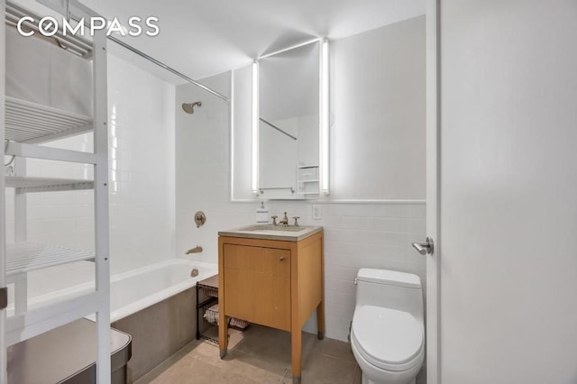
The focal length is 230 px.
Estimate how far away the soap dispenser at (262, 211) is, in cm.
210.4
